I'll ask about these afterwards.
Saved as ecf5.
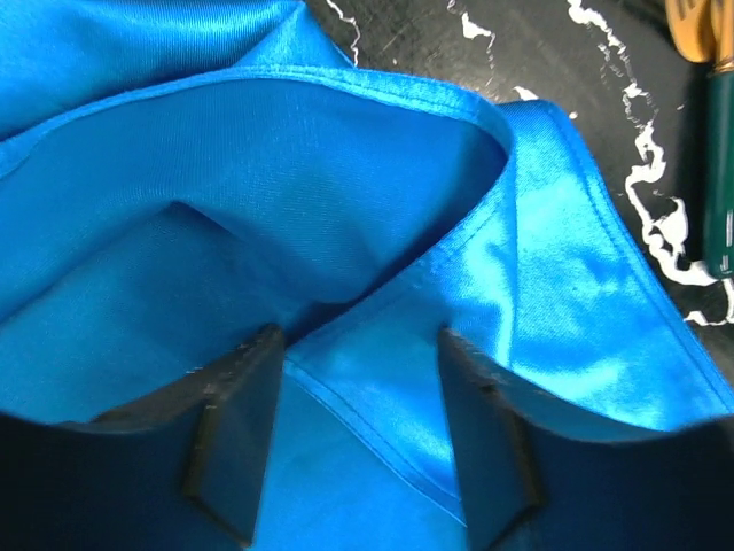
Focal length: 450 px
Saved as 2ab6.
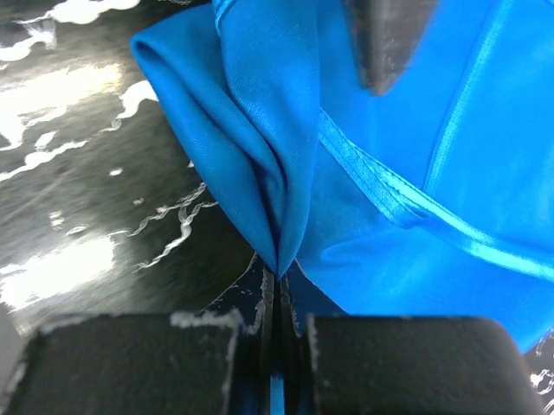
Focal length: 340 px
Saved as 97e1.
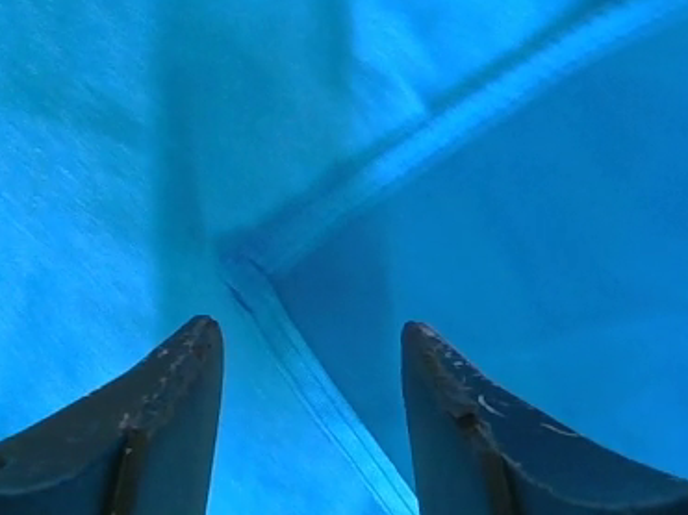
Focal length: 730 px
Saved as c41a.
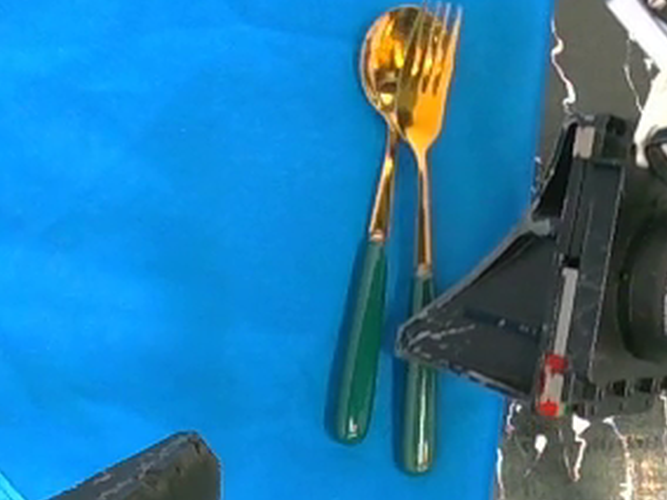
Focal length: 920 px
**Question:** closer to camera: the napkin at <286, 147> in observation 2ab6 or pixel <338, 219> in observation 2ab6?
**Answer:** napkin at <286, 147> in observation 2ab6

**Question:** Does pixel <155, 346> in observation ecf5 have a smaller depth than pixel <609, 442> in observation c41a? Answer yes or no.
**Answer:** yes

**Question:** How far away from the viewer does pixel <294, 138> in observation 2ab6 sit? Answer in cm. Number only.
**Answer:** 12.1

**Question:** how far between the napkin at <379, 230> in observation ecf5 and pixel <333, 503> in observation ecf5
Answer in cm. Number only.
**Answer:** 10.5

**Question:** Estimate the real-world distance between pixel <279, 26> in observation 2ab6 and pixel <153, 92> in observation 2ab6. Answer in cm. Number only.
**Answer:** 5.3

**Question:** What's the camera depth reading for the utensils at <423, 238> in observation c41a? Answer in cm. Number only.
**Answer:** 39.0

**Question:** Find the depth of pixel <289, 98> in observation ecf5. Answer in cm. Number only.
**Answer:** 11.7

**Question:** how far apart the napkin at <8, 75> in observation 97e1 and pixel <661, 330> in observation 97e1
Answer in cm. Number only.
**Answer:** 16.2

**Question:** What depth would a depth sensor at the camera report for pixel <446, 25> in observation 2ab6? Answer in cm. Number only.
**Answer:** 16.5

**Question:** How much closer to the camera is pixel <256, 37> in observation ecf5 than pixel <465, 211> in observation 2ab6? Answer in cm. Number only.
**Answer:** 6.3

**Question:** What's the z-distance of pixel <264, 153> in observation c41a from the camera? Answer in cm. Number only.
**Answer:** 38.5

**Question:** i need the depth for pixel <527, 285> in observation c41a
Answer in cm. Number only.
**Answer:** 32.0

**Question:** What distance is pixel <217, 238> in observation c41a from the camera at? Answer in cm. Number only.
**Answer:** 37.4

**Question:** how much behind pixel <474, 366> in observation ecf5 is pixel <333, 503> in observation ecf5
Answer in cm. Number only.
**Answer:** 5.8

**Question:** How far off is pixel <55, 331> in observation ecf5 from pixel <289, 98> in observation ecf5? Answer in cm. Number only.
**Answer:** 10.2

